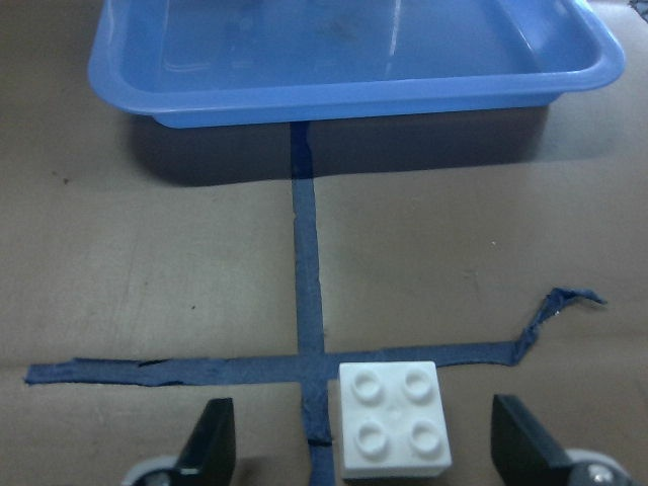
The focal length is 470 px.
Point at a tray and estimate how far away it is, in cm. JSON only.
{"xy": [187, 63], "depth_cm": 27.1}
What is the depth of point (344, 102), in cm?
20.9
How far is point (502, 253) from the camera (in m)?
0.205
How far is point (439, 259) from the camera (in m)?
0.202
